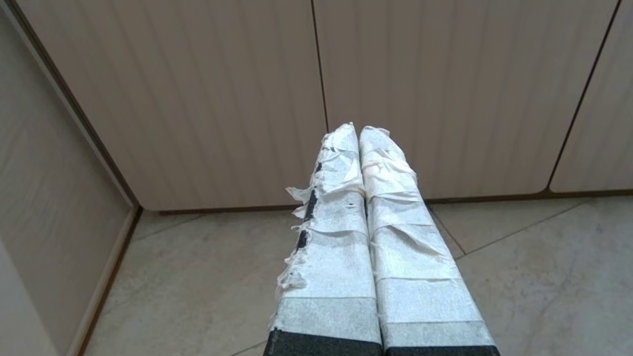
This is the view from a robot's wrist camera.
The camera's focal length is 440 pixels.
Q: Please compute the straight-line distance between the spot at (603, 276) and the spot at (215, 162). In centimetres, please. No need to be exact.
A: 73
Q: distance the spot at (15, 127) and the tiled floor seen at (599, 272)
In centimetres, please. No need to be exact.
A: 99
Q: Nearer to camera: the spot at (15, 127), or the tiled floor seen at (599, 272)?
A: spot at (15, 127)
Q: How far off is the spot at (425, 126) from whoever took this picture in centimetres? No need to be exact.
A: 75
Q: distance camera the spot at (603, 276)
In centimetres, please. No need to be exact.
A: 79
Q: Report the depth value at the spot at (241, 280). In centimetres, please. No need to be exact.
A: 86
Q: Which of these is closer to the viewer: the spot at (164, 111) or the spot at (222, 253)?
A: spot at (164, 111)
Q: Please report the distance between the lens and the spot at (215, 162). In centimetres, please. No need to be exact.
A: 83
